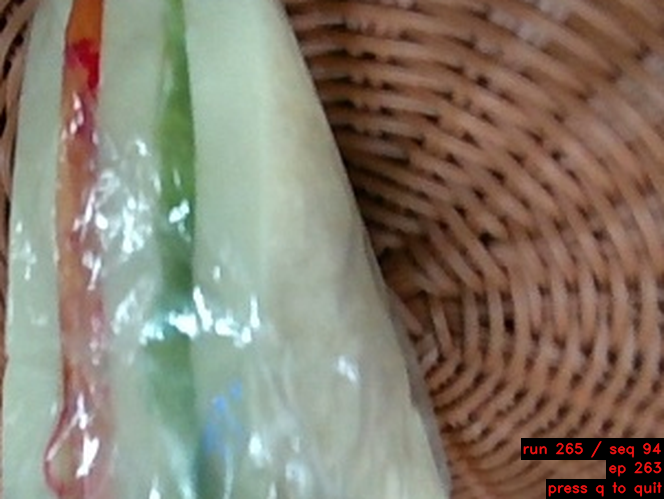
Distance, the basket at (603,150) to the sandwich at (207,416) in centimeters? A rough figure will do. The 3D distance between the basket at (603,150) and the sandwich at (207,416) comes to 9 centimeters.
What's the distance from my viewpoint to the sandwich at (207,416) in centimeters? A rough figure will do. The sandwich at (207,416) sits 13 centimeters from the camera.
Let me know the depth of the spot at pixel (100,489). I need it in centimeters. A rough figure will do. Looking through the camera, the spot at pixel (100,489) is about 13 centimeters away.
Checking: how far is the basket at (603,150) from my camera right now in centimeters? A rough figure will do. Looking through the camera, the basket at (603,150) is about 17 centimeters away.
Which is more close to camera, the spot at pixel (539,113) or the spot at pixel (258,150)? In the comparison between the spot at pixel (539,113) and the spot at pixel (258,150), the closer to the camera is the spot at pixel (258,150).
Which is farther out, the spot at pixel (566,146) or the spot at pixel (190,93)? Depth comparison of the spot at pixel (566,146) and the spot at pixel (190,93): the farther is the spot at pixel (566,146).
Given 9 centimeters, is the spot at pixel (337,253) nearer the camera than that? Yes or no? no
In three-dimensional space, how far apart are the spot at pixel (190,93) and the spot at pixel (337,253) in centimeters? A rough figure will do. The distance separating the spot at pixel (190,93) and the spot at pixel (337,253) is roughly 4 centimeters.
